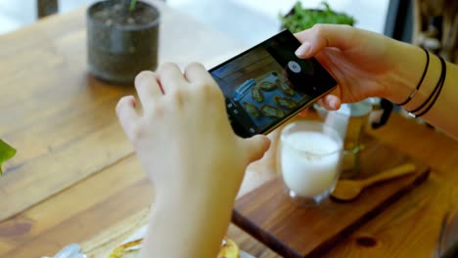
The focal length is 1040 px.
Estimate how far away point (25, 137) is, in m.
1.333
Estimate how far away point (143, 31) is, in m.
1.426
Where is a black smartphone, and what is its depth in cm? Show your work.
Pixel: (269, 84)
Edges: (226, 104), (319, 64)
Apparent span = sqrt((319 - 226)^2 + (104 - 64)^2) = 101 px
Physical span ≈ 11.1 cm
Distance from the camera = focal length * physical span / apparent span = 1040 * 11.1 / 101 = 114.3 cm
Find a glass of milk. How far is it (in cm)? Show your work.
Pixel: (309, 159)
Edges: (308, 121), (312, 203)
Apparent span = sqrt((312 - 308)^2 + (203 - 121)^2) = 82 px
Physical span ≈ 9.9 cm
Distance from the camera = focal length * physical span / apparent span = 1040 * 9.9 / 82 = 125.6 cm
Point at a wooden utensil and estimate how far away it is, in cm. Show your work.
Pixel: (361, 184)
Edges: (331, 195), (414, 165)
Apparent span = sqrt((414 - 331)^2 + (195 - 165)^2) = 88 px
Physical span ≈ 10.9 cm
Distance from the camera = focal length * physical span / apparent span = 1040 * 10.9 / 88 = 128.8 cm
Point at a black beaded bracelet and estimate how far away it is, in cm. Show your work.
Pixel: (439, 86)
Edges: (419, 116), (444, 61)
Apparent span = sqrt((444 - 419)^2 + (116 - 61)^2) = 60 px
Physical span ≈ 7.1 cm
Distance from the camera = focal length * physical span / apparent span = 1040 * 7.1 / 60 = 123.1 cm
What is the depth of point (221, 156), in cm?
95.3
